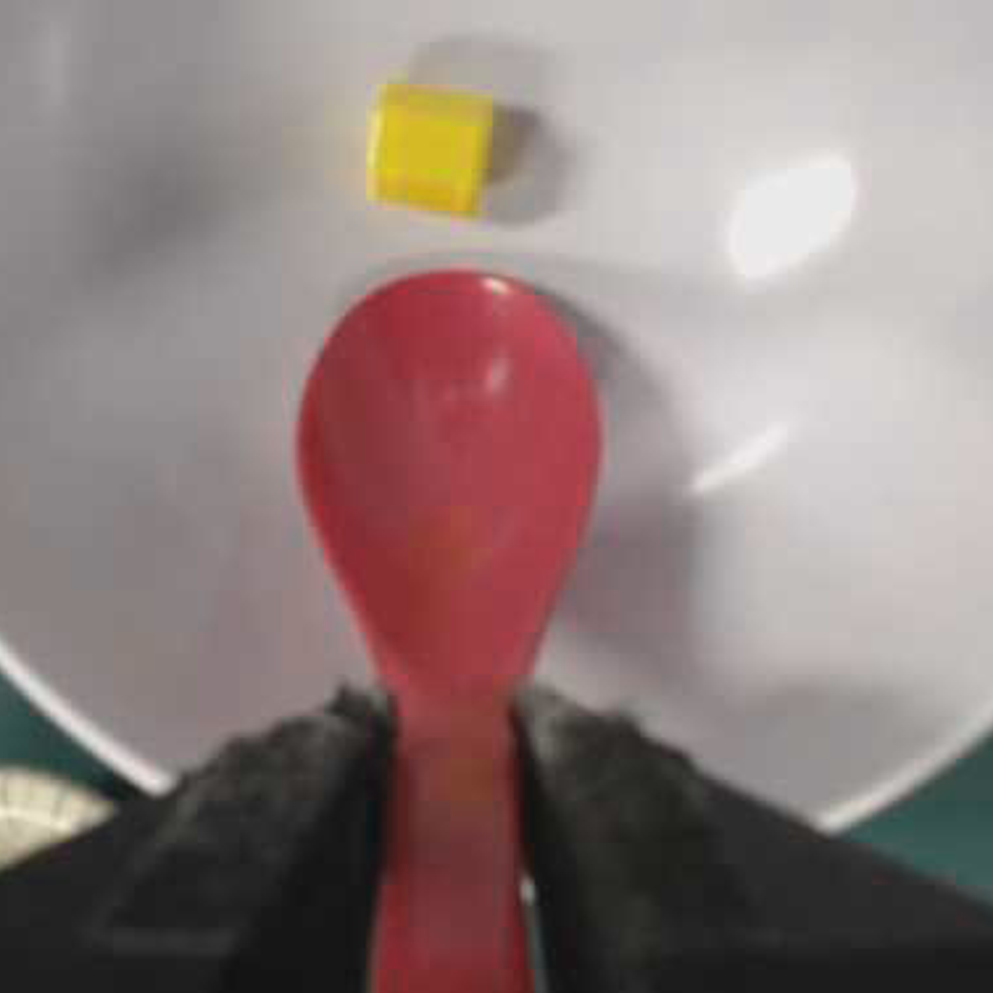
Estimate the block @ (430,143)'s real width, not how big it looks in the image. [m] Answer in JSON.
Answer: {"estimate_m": 0.016}
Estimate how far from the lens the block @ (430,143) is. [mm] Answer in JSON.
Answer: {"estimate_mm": 224}
